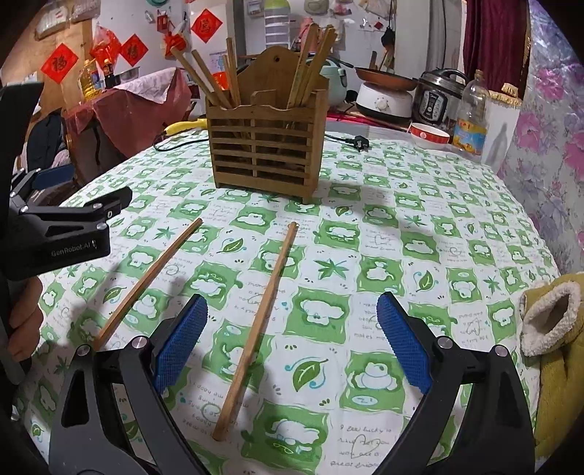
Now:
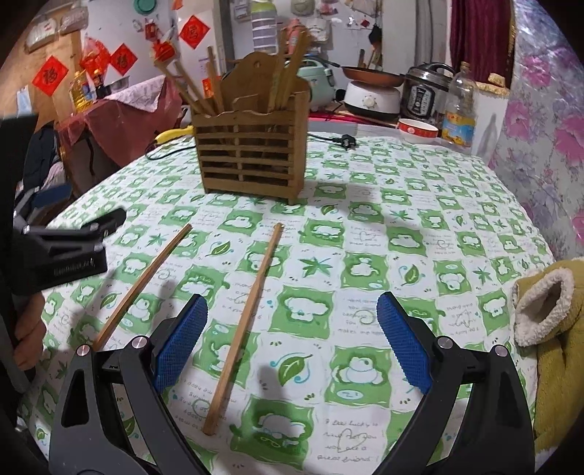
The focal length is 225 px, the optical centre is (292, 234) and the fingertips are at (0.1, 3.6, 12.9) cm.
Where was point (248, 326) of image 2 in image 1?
[262, 328]
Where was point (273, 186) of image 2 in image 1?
[288, 184]
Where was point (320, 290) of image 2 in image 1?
[336, 293]
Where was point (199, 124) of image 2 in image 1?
[214, 116]
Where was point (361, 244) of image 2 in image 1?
[377, 247]
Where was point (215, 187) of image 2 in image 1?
[227, 181]
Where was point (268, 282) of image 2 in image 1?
[283, 283]
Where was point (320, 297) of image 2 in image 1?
[336, 300]
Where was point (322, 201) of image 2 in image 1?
[336, 202]
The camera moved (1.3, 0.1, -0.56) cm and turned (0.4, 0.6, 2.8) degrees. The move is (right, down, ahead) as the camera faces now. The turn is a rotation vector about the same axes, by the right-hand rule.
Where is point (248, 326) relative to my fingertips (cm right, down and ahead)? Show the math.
In image 1: (262, 328)
Lens distortion: too large to triangulate
Depth by eye ≈ 15.7 cm
Right of the camera ≈ -3.3 cm
Down from the camera ≈ 7.0 cm
Offset = (right, down, depth) - fingertips = (-3.3, 7.0, 15.7) - (0.1, 3.6, 12.9) = (-3.4, 3.4, 2.8) cm
If I closed now, would that point be between the fingertips? no
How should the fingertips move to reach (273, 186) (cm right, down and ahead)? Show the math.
In image 1: (288, 184)
Lens distortion: small
Corrected for the turn = (288, 184) rotated by (-0.4, -0.6, -2.8) degrees = (283, 186)
Shift in x = 283 - 273 = 10 px
Pixels from centre = 283 - 292 = -9 px
Depth = (focal length * move right - pixels from centre * move ahead) / shift = (225 * 1.3 - (-9) * (-0.56)) / 10 = (292.5 - 5.04) / 10 = 287.46 / 10 = 28.7 cm
Right of the camera = (x - centre x) * depth / focal length = (273 - 292) * 28.7 / 225 = -2.4 cm
Down from the camera = (y - centre y) * depth / focal length = (186 - 234) * 28.7 / 225 = -6.1 cm
Offset = (right, down, depth) - fingertips = (-2.4, -6.1, 28.7) - (0.1, 3.6, 12.9) = (-2.5, -9.7, 15.8) cm
If I closed now, would that point be between the fingertips? no
